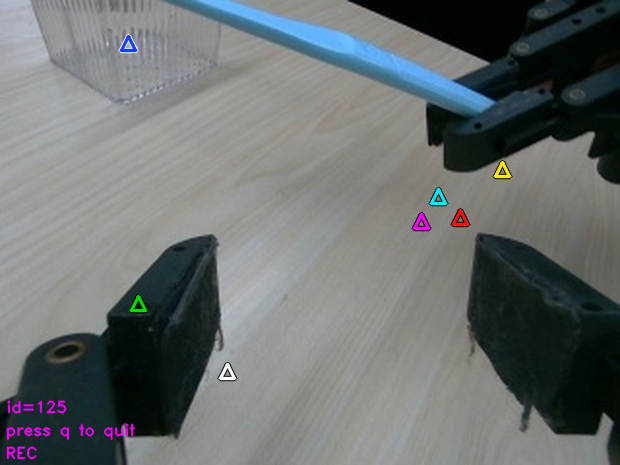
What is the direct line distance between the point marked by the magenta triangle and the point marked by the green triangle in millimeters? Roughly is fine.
223

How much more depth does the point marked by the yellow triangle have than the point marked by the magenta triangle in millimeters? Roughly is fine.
61

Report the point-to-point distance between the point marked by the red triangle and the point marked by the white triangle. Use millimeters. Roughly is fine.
182

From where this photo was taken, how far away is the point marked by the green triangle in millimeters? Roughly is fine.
70

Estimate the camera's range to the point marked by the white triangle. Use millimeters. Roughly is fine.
179

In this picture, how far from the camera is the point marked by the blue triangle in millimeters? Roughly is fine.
259

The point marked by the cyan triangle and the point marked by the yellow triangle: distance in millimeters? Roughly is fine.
79

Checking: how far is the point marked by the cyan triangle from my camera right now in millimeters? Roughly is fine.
290

